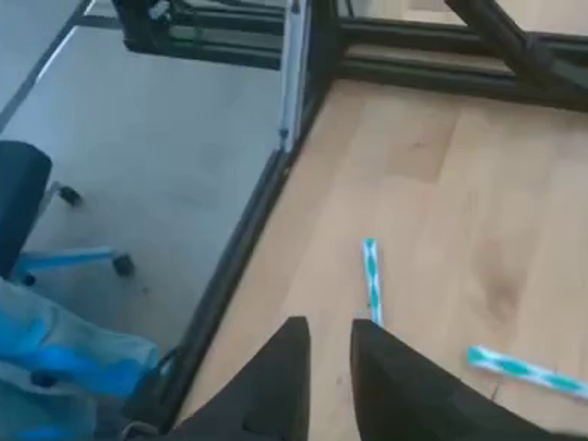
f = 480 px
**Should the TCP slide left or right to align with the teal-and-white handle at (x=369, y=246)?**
The teal-and-white handle at (x=369, y=246) is positioned to the gripper's right.

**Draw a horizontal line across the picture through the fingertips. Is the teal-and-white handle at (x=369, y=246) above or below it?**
In the picture, the teal-and-white handle at (x=369, y=246) is above the fingertips.

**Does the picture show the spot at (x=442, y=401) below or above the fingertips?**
The spot at (x=442, y=401) appears below the fingertips in the picture.

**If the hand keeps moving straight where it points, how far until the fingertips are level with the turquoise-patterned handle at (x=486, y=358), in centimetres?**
For the fingertips to be even with the turquoise-patterned handle at (x=486, y=358), the arm must advance 22.9 centimetres.

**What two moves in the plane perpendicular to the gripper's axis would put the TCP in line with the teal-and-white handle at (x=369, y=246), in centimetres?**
The alignment correction needed for the teal-and-white handle at (x=369, y=246) in the gripper frame is 6.2 centimetres to the right and 8.0 centimetres down.

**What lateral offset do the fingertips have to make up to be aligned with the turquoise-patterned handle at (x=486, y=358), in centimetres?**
To line the gripper up with the turquoise-patterned handle at (x=486, y=358), it needs to move 14.2 centimetres to the right.

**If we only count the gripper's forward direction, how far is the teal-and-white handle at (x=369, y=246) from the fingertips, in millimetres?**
In the pointing direction, the distance still to close between the jaws and the teal-and-white handle at (x=369, y=246) is 320 millimetres.

